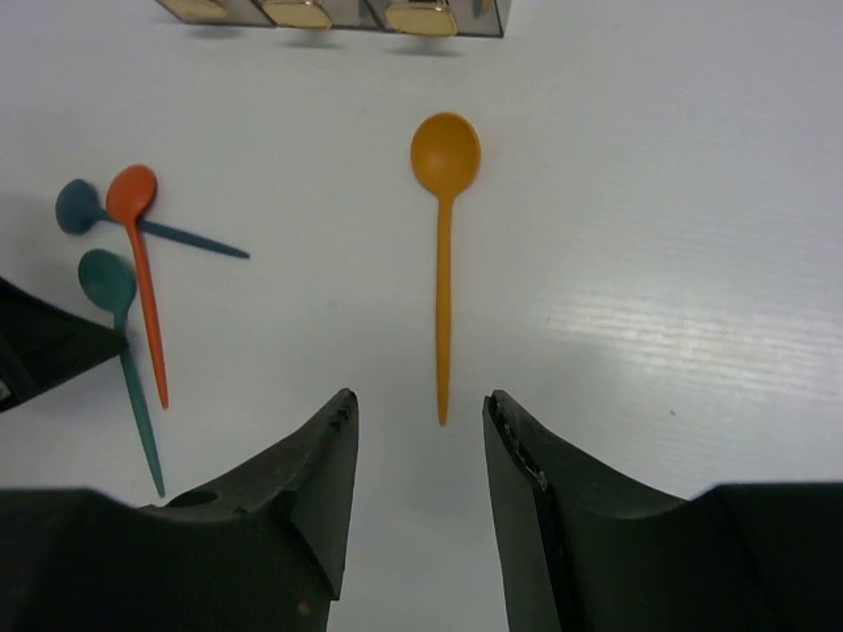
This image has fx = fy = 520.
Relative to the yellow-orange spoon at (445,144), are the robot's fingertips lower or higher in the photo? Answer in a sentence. In the photo, the robot's fingertips appear lower than the yellow-orange spoon at (445,144).
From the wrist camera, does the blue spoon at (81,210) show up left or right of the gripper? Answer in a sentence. Relative to the gripper, the blue spoon at (81,210) is on the left.
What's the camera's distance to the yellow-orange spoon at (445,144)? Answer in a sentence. The camera sees the yellow-orange spoon at (445,144) at a depth of 29.6 centimeters.
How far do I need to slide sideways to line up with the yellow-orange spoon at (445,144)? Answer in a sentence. Laterally, the yellow-orange spoon at (445,144) lies away from the gripper tips by 1.4 centimeters to the right.
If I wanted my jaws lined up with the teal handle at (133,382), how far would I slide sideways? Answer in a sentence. The left/right gap between the gripper fingers and the teal handle at (133,382) measures 20.1 centimeters to the left.
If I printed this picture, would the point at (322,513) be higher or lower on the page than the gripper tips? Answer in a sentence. The point at (322,513) is lower in the picture.
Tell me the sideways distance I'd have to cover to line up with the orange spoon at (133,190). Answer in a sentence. The left-right offset of the orange spoon at (133,190) with respect to the end effector is 20.3 centimeters to the left.
